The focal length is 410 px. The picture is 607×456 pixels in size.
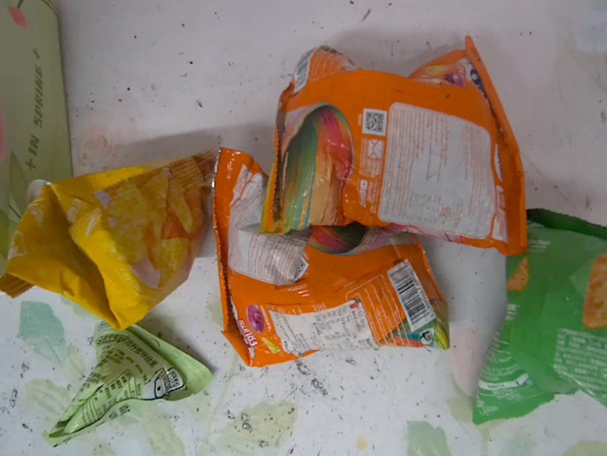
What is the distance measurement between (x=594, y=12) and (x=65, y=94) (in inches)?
15.20

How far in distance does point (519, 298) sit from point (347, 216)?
0.318 feet

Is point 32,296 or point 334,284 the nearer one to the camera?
point 334,284

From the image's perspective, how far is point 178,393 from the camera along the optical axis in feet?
0.93

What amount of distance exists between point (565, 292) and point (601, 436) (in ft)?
0.41

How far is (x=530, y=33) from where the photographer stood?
27.4cm

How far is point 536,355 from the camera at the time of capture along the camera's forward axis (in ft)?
0.57

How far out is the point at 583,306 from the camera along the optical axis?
161 mm

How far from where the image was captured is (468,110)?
0.22 m

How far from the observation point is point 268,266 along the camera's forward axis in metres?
0.22

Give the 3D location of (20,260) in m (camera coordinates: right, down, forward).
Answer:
(-0.128, 0.015, 0.210)

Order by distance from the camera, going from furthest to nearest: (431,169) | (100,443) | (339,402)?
(100,443) > (339,402) > (431,169)

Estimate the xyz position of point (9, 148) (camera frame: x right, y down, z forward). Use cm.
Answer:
(-17.3, -4.3, 28.1)

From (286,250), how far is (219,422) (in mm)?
135

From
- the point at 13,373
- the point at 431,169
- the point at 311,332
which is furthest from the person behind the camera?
the point at 13,373

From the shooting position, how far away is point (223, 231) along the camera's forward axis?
26.9cm

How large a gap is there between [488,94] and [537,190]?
0.228 ft

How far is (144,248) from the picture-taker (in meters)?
0.22

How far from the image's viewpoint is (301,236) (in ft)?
0.76

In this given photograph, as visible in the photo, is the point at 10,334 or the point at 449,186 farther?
the point at 10,334

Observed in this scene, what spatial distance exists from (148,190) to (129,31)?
17.4 centimetres

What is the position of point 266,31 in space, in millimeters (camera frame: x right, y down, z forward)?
(-24, -132, 322)
